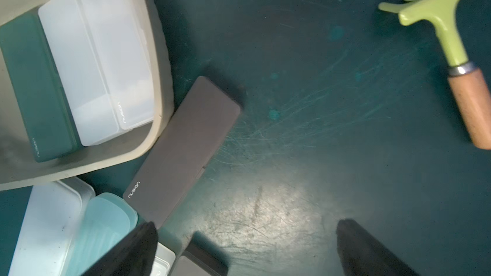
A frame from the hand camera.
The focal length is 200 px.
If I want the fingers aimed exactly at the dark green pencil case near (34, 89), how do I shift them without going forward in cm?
It needs 30.1cm to the left and 0.7cm up.
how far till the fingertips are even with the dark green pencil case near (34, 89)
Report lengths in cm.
Approx. 21.0cm.
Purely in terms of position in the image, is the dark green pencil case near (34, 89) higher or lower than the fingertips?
The dark green pencil case near (34, 89) is higher in the image.
